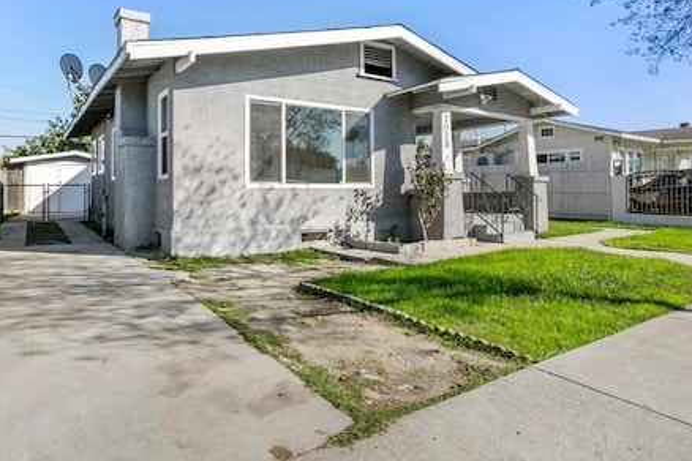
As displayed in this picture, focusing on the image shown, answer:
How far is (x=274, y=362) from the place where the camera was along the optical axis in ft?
13.9

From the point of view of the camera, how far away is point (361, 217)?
11444 mm

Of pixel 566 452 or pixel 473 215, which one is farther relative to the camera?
pixel 473 215

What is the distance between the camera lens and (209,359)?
4314 mm

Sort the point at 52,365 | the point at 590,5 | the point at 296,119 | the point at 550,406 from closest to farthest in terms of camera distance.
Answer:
the point at 550,406 < the point at 52,365 < the point at 590,5 < the point at 296,119

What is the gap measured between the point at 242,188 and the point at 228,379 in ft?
20.9

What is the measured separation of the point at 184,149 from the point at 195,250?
1.91 m

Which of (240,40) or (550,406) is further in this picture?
(240,40)

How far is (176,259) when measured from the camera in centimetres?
928

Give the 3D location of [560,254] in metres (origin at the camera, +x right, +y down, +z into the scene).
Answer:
(3.99, 0.44, 9.27)

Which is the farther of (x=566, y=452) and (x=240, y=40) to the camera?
(x=240, y=40)

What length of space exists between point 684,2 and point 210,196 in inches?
327

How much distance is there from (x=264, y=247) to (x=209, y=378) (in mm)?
6334

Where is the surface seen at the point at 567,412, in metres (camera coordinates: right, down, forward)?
(1.45, 1.19, 3.34)

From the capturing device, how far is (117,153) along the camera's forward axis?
36.8ft

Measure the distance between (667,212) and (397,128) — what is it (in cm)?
1004

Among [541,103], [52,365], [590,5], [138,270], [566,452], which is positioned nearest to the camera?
[566,452]

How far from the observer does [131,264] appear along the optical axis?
920cm

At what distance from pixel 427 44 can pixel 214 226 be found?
21.5 ft

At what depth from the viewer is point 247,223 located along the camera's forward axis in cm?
993

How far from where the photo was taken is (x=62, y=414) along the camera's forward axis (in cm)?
331

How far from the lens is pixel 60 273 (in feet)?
27.1

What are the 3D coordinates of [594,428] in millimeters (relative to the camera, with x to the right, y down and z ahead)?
(1532, 1211, 3142)
